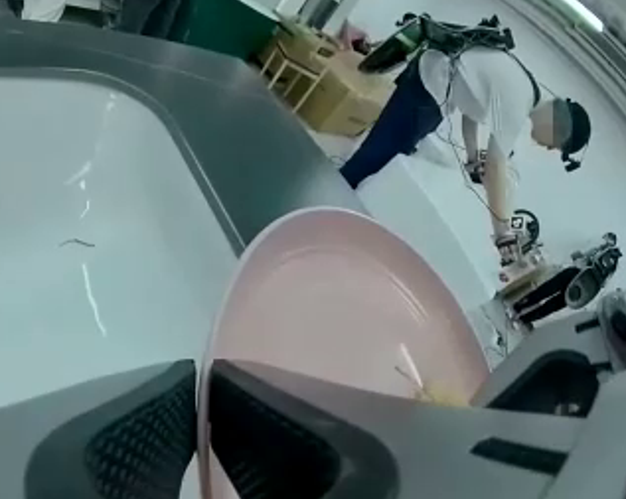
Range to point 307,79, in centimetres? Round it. 238
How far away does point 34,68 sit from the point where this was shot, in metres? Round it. 0.12
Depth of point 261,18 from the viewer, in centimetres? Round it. 205
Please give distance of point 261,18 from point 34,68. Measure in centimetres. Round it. 262
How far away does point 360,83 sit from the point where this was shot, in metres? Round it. 2.46
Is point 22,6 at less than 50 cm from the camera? nope
